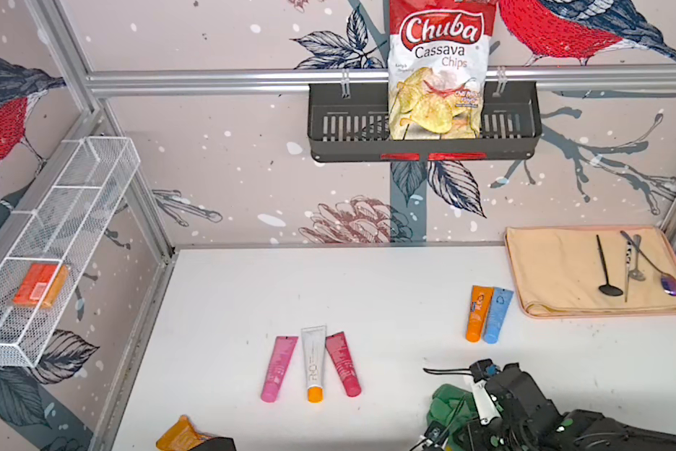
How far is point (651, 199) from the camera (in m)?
1.224
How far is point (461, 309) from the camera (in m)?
1.112
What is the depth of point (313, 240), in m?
1.271
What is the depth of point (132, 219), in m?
1.161
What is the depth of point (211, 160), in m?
1.104
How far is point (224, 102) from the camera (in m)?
1.024
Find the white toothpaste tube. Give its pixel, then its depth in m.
(313, 337), 1.057 m
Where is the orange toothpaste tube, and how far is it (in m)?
(479, 306), 1.099 m
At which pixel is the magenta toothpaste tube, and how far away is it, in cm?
(285, 345), 105.5 cm
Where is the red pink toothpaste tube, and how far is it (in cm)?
(336, 343), 105.1 cm
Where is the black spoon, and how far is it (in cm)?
(609, 289), 114.2 cm
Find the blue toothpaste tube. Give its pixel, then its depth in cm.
(503, 297), 111.7 cm
